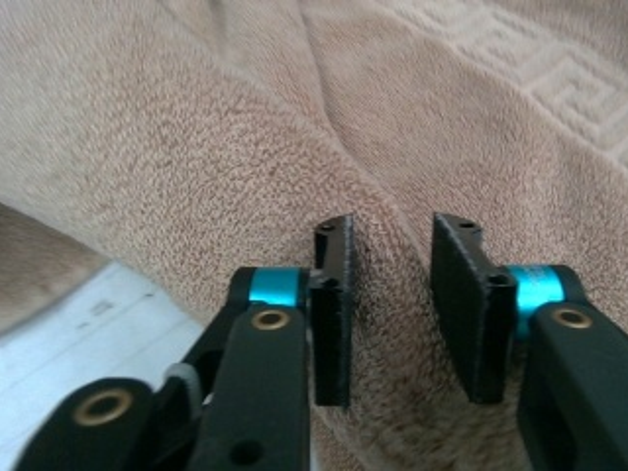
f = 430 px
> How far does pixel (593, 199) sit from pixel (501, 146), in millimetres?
Roughly 42 mm
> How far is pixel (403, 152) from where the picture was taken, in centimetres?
Roughly 18.3 cm
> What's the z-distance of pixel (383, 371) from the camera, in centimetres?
Roughly 9.7 cm
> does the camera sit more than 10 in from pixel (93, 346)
Nope
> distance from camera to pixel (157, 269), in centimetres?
Roughly 12.8 cm
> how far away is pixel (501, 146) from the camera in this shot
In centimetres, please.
Roughly 17.4 cm
